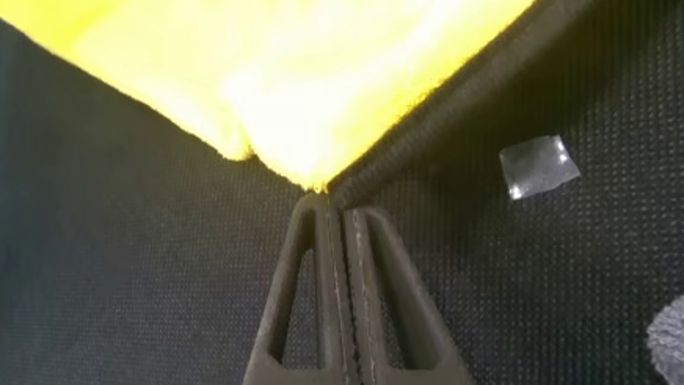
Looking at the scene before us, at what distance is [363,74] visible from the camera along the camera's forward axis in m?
0.15

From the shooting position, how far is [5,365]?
0.20 m

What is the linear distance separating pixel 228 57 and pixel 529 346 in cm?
13.0

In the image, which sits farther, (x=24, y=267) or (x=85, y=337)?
(x=24, y=267)

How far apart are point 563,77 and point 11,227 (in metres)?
0.23

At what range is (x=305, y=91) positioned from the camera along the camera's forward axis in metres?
0.15

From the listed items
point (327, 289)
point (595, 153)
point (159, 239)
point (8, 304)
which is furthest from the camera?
point (8, 304)

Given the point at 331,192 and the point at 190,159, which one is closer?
the point at 331,192

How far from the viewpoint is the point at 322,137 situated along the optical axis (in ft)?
0.46

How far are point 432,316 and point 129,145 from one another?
0.15 m

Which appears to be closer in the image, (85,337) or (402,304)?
(402,304)

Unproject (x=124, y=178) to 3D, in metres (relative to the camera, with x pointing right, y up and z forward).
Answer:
(-0.086, 0.006, 0.195)

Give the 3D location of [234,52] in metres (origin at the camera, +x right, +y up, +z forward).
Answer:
(-0.037, 0.048, 0.177)

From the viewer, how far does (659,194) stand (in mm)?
123

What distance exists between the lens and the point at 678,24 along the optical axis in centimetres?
13.0

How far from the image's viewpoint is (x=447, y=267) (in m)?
0.14

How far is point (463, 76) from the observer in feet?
0.46

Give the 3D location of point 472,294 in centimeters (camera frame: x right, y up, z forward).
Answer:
(3.4, -2.7, 13.4)

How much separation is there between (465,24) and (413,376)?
0.10 meters

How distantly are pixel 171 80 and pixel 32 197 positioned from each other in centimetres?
9.2

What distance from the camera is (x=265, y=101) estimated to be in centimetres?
16.0

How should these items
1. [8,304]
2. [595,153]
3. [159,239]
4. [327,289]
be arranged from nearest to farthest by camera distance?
1. [327,289]
2. [595,153]
3. [159,239]
4. [8,304]

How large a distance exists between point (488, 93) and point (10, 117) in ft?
0.73
